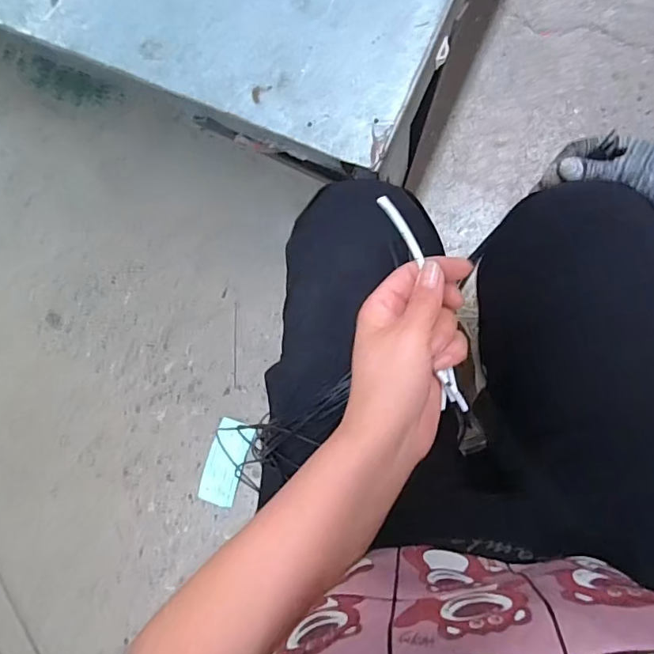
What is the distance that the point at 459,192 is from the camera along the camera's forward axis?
2.564 ft

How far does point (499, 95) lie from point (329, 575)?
769 millimetres

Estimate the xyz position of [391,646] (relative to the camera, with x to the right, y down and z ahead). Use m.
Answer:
(0.028, 0.129, 0.213)

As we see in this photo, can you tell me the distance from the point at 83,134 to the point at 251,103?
643 millimetres

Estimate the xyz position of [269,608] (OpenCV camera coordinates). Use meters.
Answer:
(-0.029, 0.151, 0.288)

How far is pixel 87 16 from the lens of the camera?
43.2 cm

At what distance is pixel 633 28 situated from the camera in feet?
2.286

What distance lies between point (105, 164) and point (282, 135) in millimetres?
623

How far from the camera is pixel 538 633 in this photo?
20.2cm

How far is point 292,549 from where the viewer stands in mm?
294

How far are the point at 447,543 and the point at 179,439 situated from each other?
0.655 m

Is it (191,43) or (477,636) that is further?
(191,43)

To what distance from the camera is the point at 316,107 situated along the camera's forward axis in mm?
399

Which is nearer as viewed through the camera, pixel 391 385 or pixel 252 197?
pixel 391 385

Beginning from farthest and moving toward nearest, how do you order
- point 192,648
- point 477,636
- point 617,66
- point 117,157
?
1. point 117,157
2. point 617,66
3. point 192,648
4. point 477,636

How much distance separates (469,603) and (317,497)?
4.01 inches

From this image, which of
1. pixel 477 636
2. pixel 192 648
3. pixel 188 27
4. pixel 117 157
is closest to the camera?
pixel 477 636

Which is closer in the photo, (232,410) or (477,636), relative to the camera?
(477,636)

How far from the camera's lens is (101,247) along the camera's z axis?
0.903 metres

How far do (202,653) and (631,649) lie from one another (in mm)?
212

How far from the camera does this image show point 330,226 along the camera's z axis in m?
0.407

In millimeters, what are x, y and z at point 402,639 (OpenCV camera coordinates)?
(33, 128, 214)

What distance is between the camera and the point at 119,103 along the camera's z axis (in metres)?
0.885
